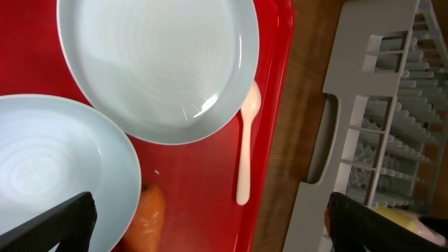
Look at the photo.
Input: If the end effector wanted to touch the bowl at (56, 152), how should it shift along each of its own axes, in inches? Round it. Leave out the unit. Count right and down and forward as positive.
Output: (-4, 1, 3)
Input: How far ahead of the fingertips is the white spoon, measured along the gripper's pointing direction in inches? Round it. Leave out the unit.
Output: 8
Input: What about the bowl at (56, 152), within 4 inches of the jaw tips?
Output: no
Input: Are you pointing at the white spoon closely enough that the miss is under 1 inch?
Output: no
